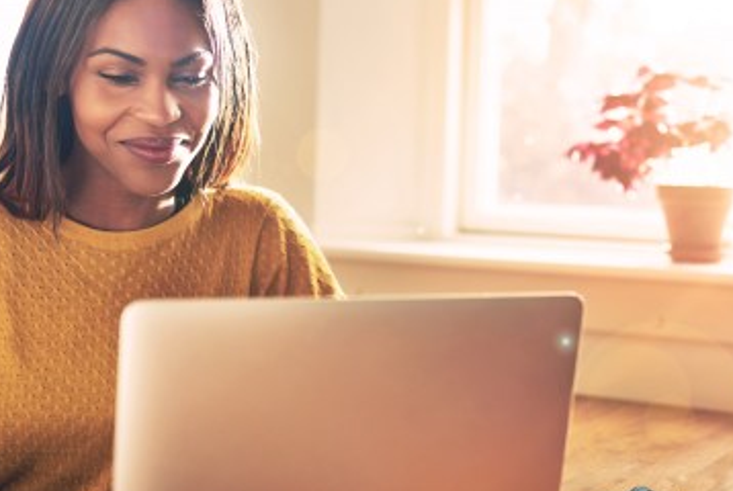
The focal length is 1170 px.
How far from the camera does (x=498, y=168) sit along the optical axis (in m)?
2.30

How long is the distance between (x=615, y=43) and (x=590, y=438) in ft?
3.11

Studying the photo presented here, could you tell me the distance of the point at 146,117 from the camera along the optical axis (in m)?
1.29

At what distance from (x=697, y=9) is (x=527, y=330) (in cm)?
145

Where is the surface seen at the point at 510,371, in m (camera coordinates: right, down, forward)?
(0.10, 0.09, 0.81)

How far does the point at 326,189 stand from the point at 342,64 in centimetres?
25

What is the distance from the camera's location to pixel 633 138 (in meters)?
1.95

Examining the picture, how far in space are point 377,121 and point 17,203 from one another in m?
1.05

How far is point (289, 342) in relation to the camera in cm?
74

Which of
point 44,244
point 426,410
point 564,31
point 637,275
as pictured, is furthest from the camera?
point 564,31

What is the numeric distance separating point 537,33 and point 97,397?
1.26 metres

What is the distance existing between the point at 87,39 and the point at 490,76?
1.14 meters

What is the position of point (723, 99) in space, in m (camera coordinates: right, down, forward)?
(0.63, -0.26, 2.02)

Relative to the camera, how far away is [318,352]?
2.46 ft

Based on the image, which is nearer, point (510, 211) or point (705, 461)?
point (705, 461)

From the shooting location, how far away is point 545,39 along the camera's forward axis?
2239mm

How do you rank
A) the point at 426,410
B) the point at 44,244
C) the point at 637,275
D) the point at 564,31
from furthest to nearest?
the point at 564,31 > the point at 637,275 > the point at 44,244 > the point at 426,410

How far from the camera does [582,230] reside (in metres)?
2.16

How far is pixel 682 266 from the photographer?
1795mm

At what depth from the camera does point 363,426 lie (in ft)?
2.53

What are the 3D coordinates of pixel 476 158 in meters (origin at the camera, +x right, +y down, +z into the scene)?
(0.22, -0.17, 2.28)

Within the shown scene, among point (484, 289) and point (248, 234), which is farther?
point (484, 289)
